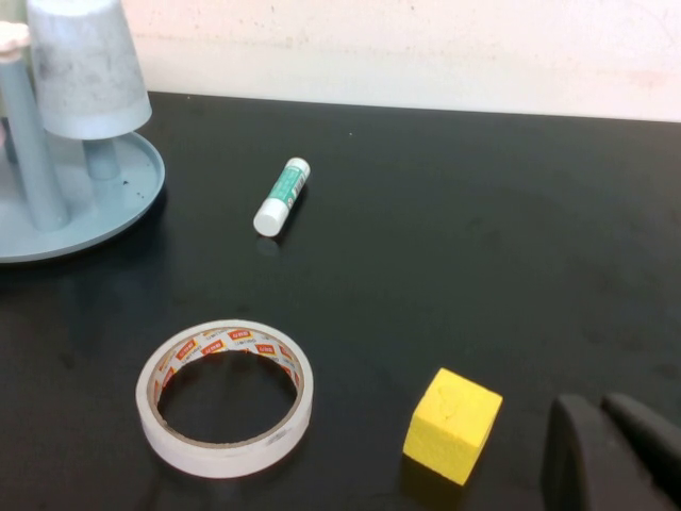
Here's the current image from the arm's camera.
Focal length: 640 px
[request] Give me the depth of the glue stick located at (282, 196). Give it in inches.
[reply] 18.9
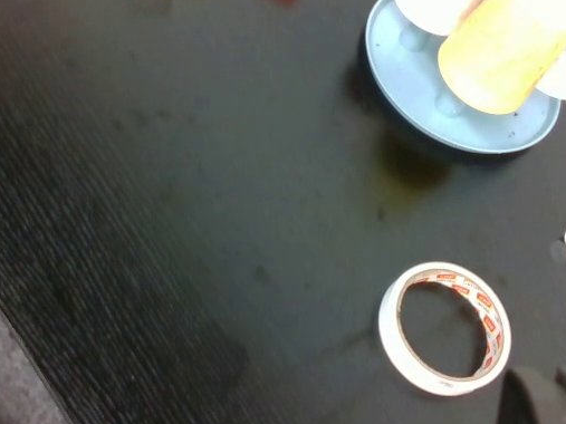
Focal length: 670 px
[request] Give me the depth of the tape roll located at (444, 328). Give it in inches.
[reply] 18.9
